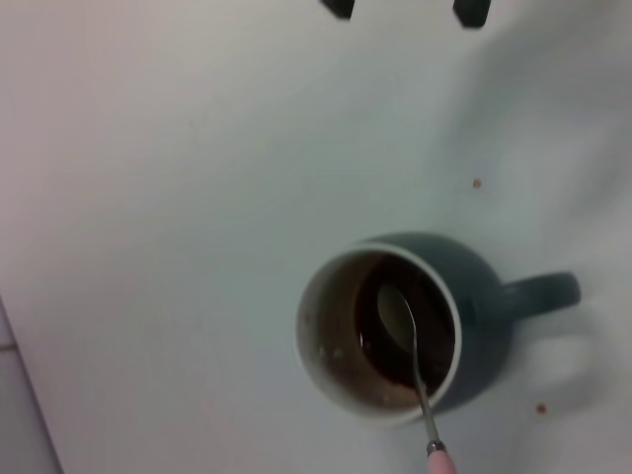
Query: In this picture, how far from the camera is the spoon near (411, 342)? Measure in mm.
Result: 331 mm
Query: What is the depth value of the spot at (420, 52)? Measure in mm.
Result: 341 mm
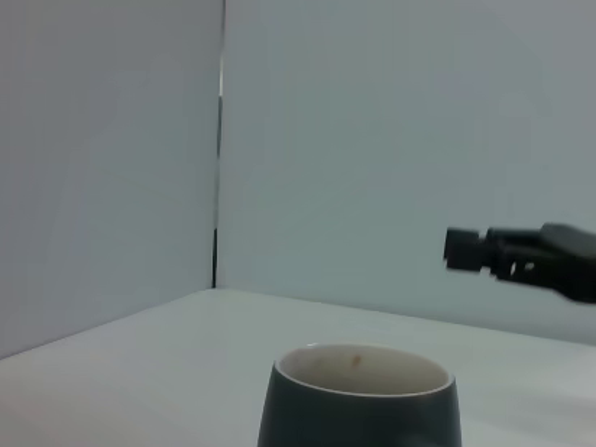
Query: In this picture, how far from the camera is the spot at (116, 255)? Measure in mm.
Result: 758 mm
Query: What is the depth value of the spot at (372, 414)? Measure in mm.
Result: 358 mm
